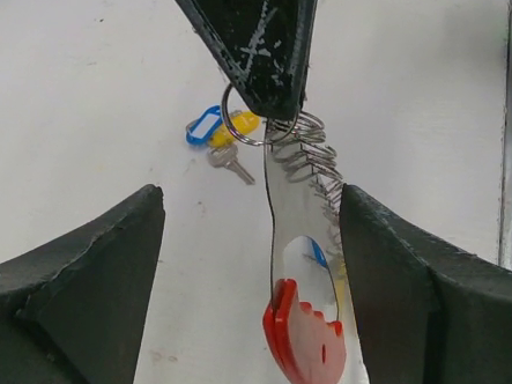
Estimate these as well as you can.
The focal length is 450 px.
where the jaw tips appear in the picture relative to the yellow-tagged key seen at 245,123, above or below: Below.
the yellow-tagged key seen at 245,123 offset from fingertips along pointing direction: 181 mm.
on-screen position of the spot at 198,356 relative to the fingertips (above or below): Below.
